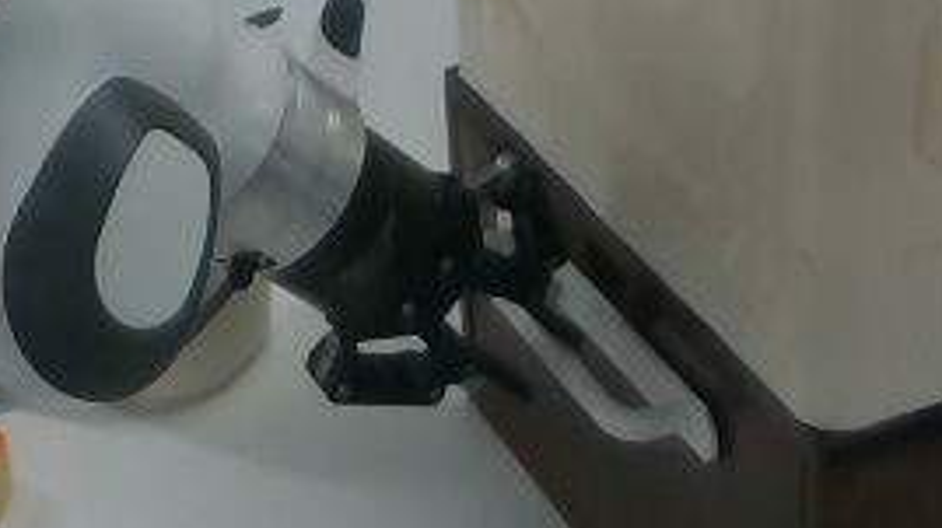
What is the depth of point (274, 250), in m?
0.819
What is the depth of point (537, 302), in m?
0.927
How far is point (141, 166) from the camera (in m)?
0.725
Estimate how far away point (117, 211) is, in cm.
71.6
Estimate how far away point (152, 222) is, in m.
0.728
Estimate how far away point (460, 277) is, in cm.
89.3
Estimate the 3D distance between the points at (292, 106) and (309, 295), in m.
0.096
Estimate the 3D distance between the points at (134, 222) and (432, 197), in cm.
18.5
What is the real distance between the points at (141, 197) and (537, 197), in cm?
23.6
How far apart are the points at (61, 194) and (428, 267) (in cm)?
23.0
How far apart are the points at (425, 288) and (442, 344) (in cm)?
2.9
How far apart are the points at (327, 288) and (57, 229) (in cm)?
17.4
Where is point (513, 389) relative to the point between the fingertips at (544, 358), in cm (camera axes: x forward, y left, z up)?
-1.2, 1.6, -1.4
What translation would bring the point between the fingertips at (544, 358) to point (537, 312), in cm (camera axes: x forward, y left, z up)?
-3.3, 0.9, 2.1
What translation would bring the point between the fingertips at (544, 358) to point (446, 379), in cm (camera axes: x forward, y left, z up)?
-2.5, 4.8, -0.8
